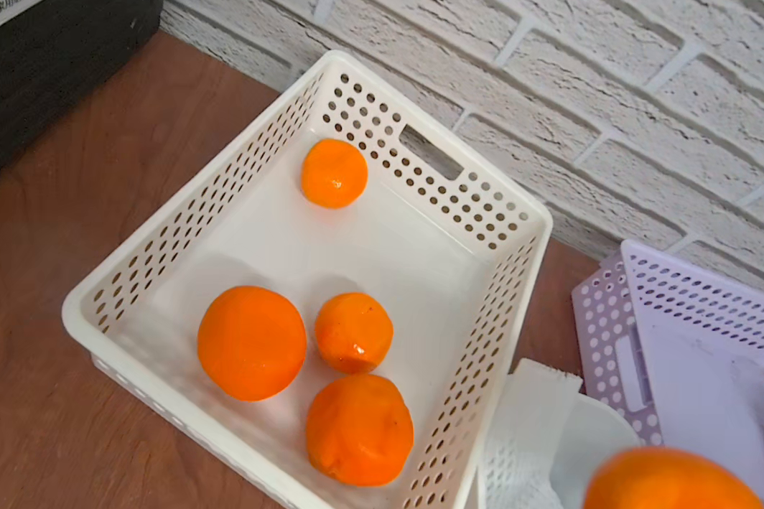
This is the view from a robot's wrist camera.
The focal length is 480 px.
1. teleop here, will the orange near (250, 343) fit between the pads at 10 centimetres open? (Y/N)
Y.
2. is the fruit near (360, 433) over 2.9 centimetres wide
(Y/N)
Y.
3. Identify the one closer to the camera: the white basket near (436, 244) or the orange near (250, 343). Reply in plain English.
The orange, by the look of it.
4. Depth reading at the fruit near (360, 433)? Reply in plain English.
It's about 30.7 centimetres away.
